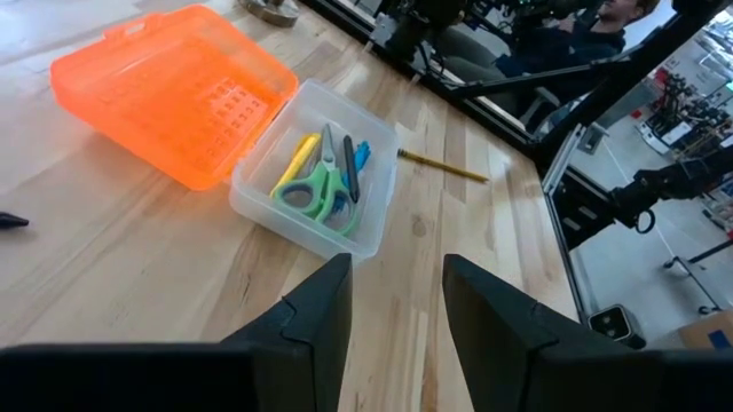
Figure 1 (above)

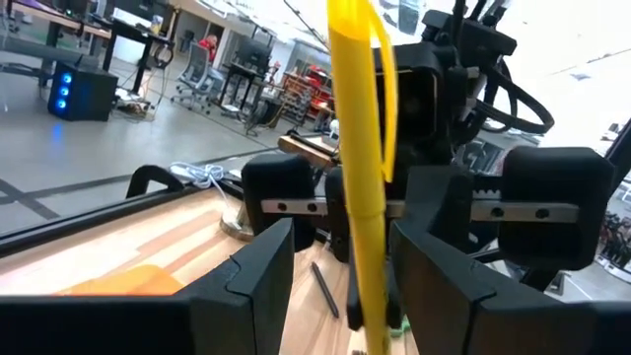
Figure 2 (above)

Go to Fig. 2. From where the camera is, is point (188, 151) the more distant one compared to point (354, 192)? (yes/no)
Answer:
Yes.
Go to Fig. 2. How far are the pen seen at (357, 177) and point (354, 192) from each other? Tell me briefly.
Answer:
Roughly 0.005 m.
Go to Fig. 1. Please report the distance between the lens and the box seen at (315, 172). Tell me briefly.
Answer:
Around 0.356 m.
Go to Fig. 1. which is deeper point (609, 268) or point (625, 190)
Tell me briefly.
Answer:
I think point (609, 268).
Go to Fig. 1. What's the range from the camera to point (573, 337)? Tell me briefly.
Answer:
0.061 m from the camera.
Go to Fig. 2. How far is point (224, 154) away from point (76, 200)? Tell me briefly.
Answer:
The distance is about 2.294 m.
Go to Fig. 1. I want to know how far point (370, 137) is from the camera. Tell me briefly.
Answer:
Looks like 0.459 m.
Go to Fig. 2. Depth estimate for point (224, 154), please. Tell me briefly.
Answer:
That's 4.344 m.
